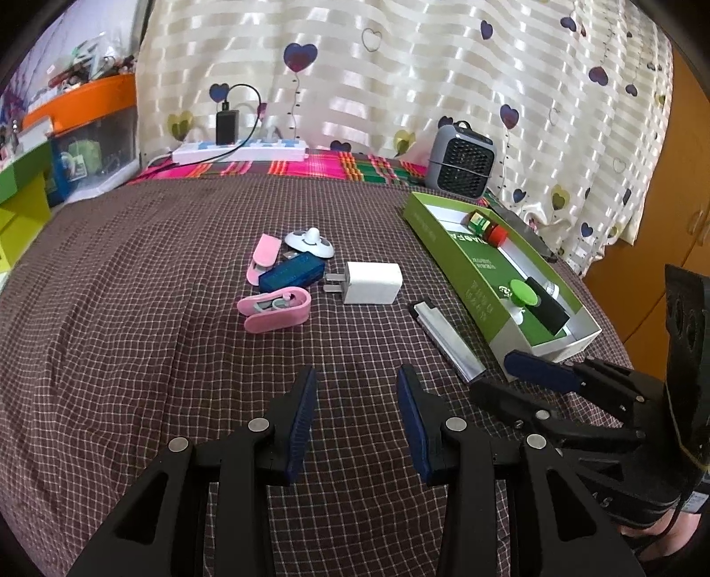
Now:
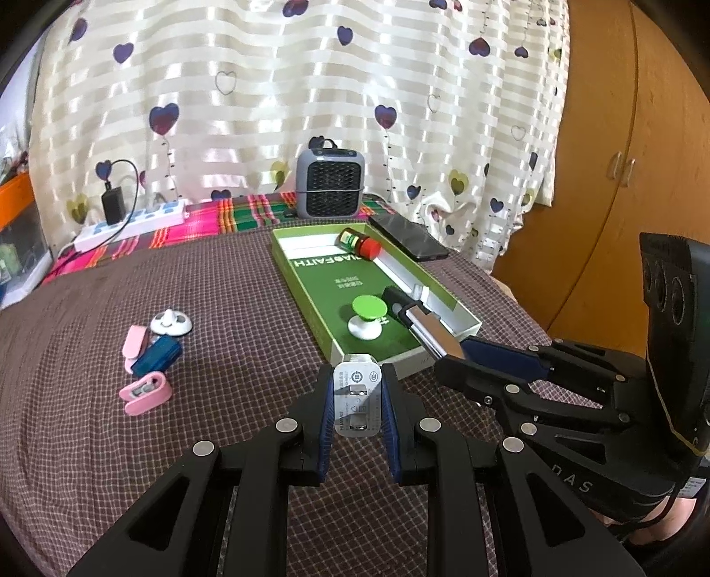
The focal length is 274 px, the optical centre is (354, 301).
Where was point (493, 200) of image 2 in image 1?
[584, 224]
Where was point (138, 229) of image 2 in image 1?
[251, 155]
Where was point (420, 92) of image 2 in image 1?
[544, 102]
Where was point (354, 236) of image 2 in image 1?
[485, 220]
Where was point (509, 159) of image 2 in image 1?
[606, 188]
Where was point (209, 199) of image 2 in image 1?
[327, 147]
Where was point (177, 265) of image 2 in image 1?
[305, 195]
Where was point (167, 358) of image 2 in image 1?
[307, 278]
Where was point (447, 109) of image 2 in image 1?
[563, 126]
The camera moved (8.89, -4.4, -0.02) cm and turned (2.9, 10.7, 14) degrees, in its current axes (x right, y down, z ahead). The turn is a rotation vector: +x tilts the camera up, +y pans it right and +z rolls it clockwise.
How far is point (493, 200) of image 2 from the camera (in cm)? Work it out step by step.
Match in image 1: (584, 224)
Lens distortion: too large to triangulate
Estimated depth ≈ 75.6 cm
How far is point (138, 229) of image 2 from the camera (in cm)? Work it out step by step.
Match in image 1: (251, 155)
Lens distortion: too large to triangulate
Estimated depth ≈ 36.8 cm
